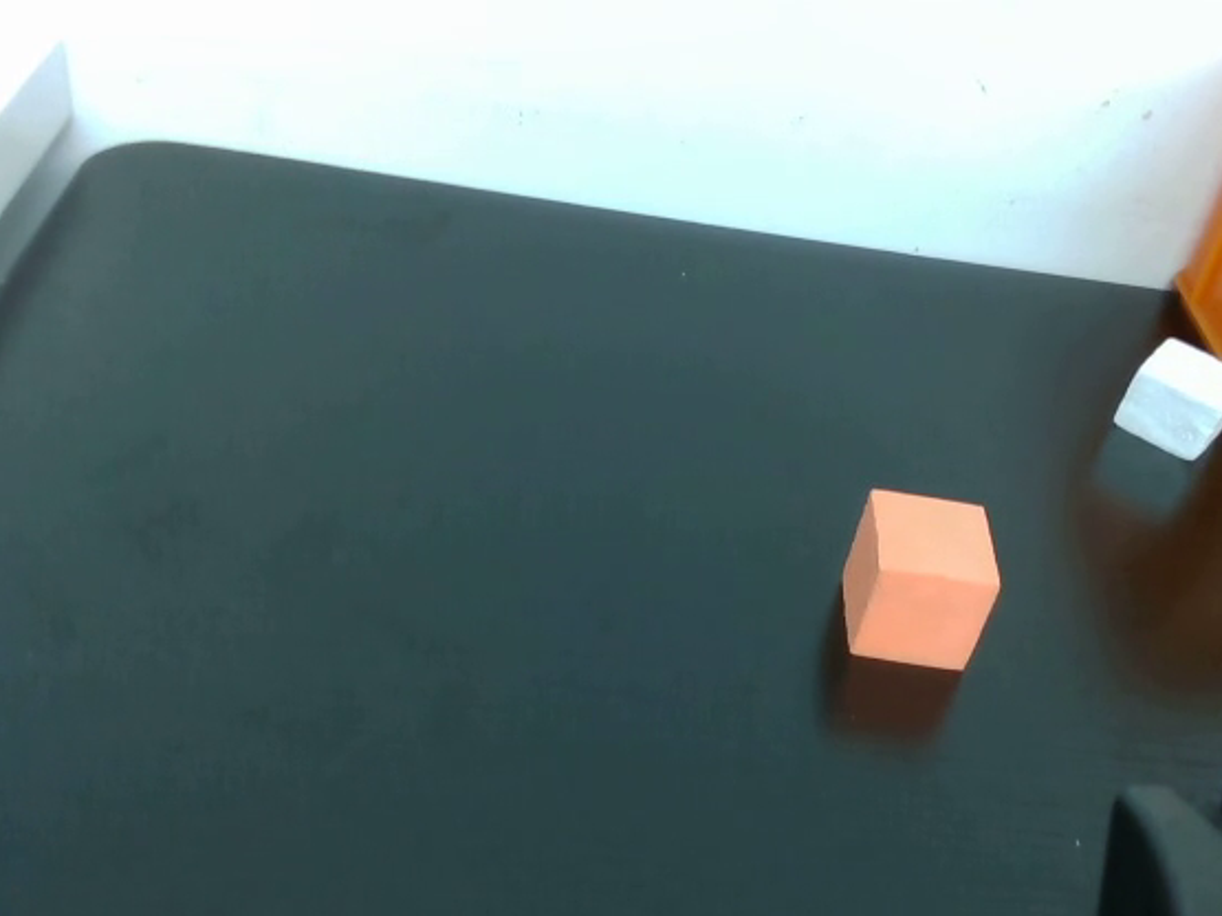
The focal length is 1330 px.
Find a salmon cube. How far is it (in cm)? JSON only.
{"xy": [923, 578], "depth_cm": 38.3}
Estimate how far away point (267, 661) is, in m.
0.365
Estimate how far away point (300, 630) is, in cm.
37.6
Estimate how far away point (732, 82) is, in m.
0.577
